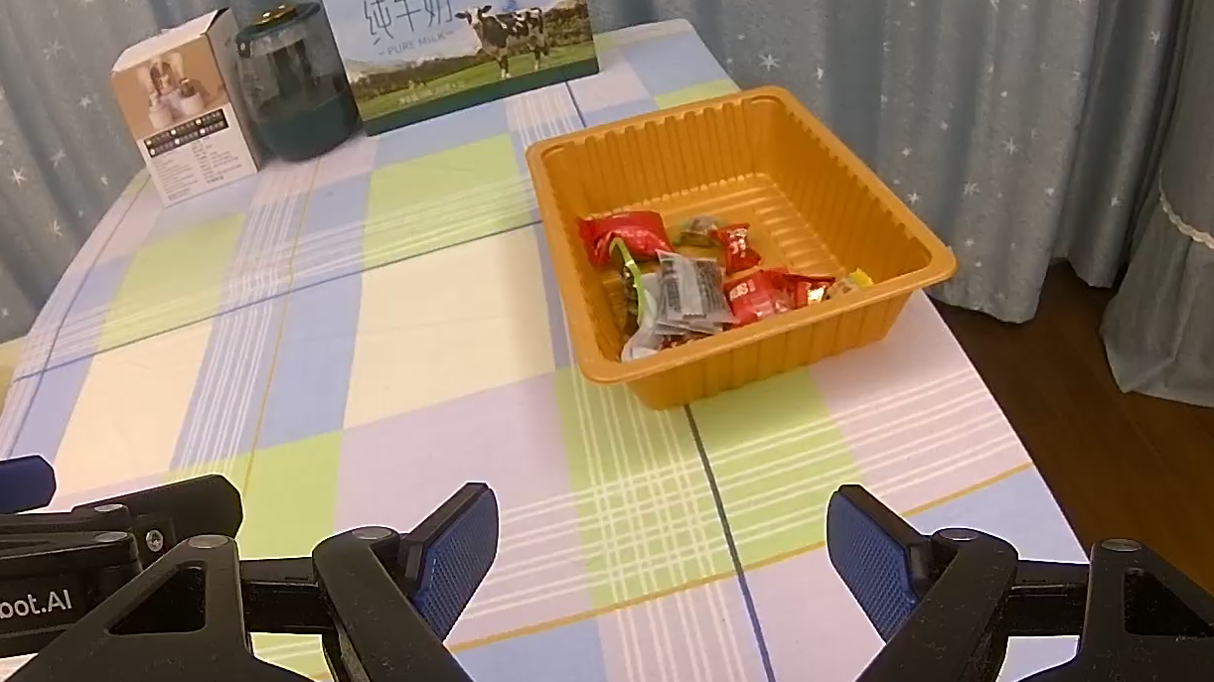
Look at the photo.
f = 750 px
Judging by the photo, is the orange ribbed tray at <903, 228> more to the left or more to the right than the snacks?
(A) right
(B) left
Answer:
(A)
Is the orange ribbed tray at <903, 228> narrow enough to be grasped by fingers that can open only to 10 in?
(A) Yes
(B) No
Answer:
(A)
